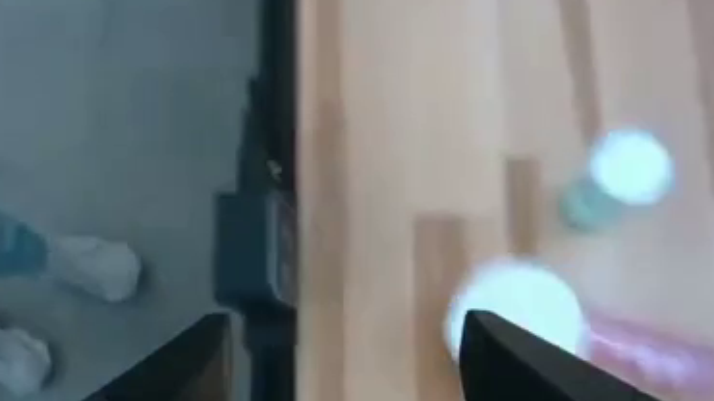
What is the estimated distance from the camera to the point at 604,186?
0.23 m

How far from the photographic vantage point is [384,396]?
27.8 centimetres

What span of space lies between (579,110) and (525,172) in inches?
1.52

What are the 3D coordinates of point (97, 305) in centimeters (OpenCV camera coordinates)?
(-49.1, 19.9, 112.9)

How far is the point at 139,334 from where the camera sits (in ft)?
3.64

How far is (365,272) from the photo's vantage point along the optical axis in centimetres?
29.3

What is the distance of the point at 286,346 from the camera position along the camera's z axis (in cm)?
28.6

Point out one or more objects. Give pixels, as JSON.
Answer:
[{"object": "orange bottle", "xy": [520, 311]}]

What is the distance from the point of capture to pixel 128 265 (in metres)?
1.11

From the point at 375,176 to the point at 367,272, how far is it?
0.05 meters

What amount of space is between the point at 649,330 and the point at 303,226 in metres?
0.16

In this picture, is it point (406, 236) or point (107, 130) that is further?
point (107, 130)

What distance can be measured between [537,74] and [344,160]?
100 mm

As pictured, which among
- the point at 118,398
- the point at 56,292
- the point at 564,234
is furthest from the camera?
the point at 56,292

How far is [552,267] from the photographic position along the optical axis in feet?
0.94

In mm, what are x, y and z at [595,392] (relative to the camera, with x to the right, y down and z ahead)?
(28, 23, 77)

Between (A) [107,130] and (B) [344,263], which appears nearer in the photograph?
(B) [344,263]

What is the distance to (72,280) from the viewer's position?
110.5 cm
